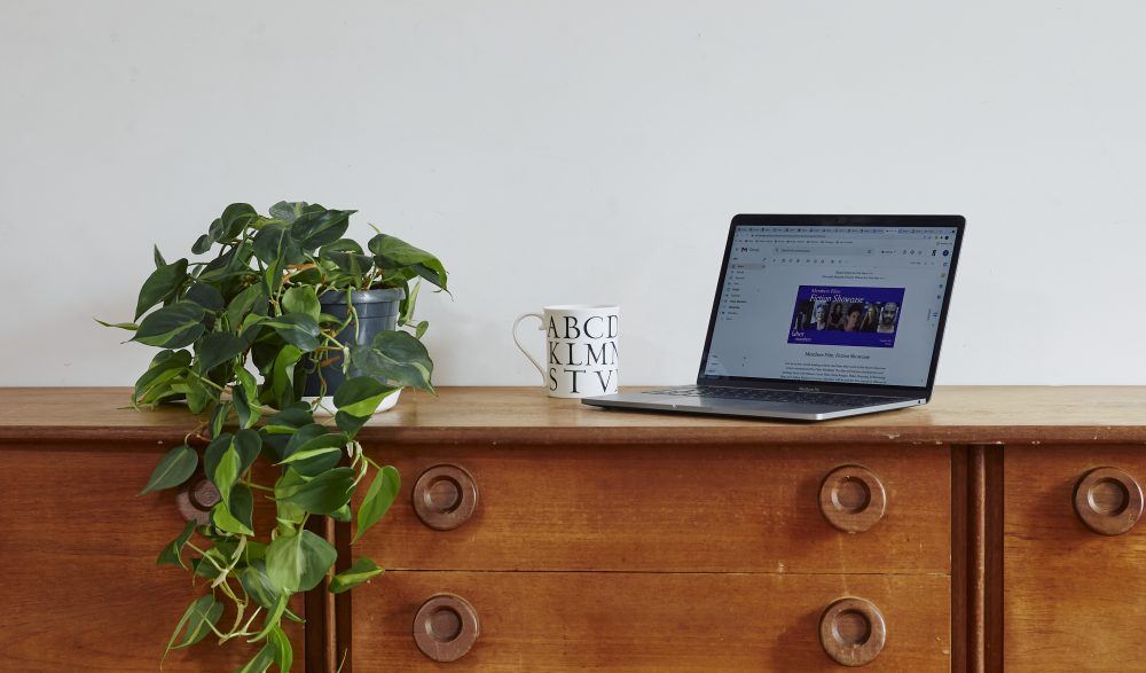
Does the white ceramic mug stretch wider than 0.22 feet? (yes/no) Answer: yes
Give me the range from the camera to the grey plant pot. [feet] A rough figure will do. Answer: 5 feet, roughly.
